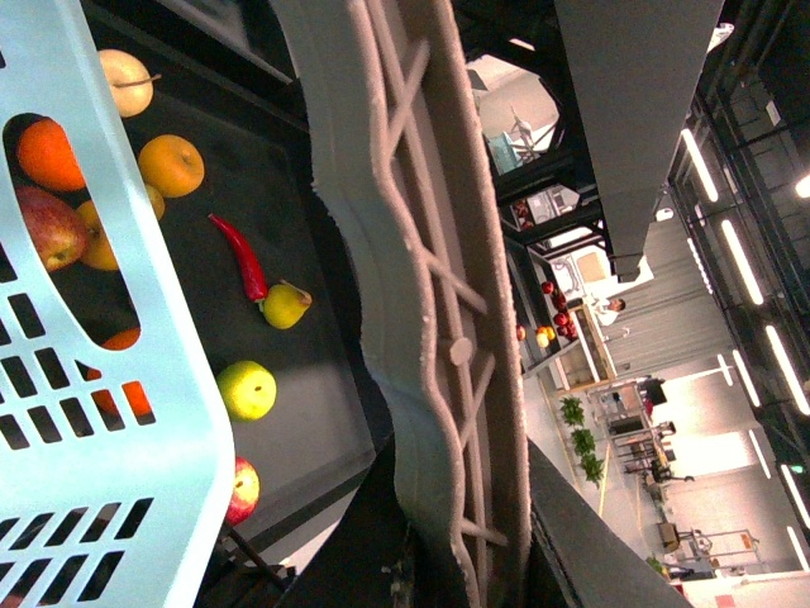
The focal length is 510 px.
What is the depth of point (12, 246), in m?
0.21
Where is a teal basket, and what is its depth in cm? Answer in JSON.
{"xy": [114, 506], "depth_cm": 22.0}
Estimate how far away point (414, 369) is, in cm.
6.3
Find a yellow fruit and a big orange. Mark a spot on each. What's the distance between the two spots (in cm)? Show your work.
Yellow fruit: pixel (285, 304), depth ≈ 78.3 cm
Big orange: pixel (105, 404), depth ≈ 24.2 cm
Difference across the image ≈ 6.7 cm
Depth difference = 78.3 - 24.2 = 54.1 cm
Total distance = sqrt(difference across the image^2 + depth difference^2) = sqrt(6.7^2 + 54.1^2) = 54.5 cm
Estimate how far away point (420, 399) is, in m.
0.06
